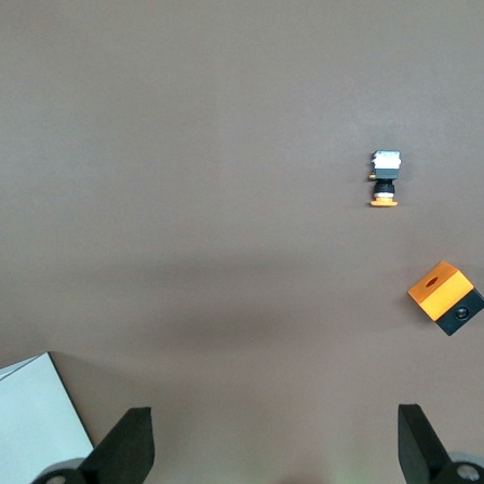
The block at 445,294 sits 567 millimetres from the camera.
The physical width of the block at 445,294 comes out to 87 millimetres.
